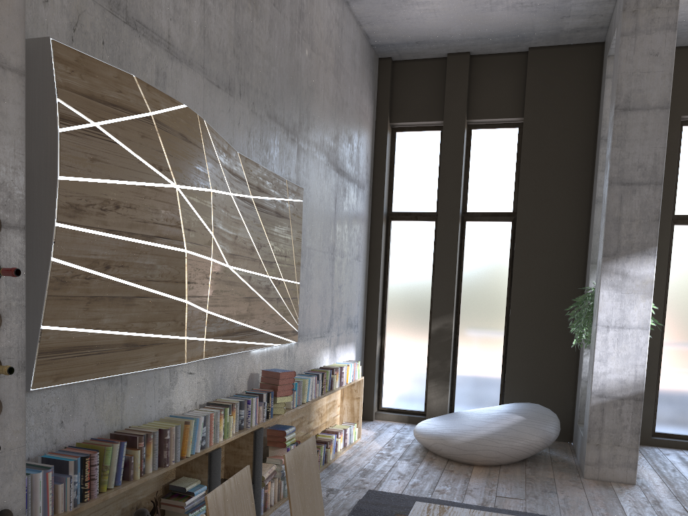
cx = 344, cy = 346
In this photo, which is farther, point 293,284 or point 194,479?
point 293,284

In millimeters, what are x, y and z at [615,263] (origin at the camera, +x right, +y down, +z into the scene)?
(2756, -845, 5990)

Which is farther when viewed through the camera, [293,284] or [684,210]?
[684,210]

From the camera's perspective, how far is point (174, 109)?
3187 millimetres

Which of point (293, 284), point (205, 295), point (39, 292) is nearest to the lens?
point (39, 292)

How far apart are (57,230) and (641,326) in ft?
17.9

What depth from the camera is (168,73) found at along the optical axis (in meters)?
3.59

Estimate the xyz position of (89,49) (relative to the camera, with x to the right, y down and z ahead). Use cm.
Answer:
(-127, -149, 295)

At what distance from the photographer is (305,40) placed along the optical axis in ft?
18.5

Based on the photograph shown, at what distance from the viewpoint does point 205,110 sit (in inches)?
158

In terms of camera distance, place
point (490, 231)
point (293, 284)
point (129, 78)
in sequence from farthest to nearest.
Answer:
point (490, 231)
point (293, 284)
point (129, 78)

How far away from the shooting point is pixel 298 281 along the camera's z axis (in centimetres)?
581

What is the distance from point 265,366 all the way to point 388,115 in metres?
4.72

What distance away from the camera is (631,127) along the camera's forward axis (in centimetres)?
586

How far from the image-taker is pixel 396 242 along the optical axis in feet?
28.4

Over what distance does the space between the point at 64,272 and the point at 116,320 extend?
45 cm

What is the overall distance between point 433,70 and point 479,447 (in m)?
5.22

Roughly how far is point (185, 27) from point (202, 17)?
254mm

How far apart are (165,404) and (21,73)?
2.13m

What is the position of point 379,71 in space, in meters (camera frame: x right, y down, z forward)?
(0.49, -3.84, 8.21)

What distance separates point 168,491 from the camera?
3.88 metres

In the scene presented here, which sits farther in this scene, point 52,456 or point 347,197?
point 347,197

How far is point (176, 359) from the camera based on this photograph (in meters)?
3.70
